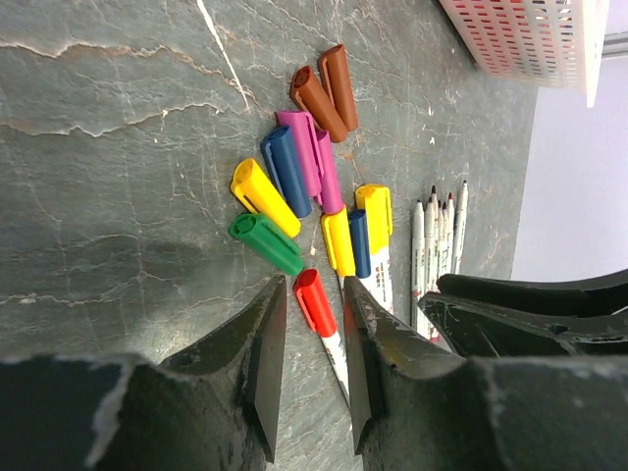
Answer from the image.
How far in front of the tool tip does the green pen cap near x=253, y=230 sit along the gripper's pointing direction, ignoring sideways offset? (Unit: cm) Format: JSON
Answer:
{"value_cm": 1.8}
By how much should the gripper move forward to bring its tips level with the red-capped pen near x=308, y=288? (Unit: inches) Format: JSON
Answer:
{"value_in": 0.8}
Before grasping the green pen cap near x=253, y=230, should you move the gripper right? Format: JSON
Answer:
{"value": false}
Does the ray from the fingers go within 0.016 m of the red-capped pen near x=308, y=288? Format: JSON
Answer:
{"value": false}
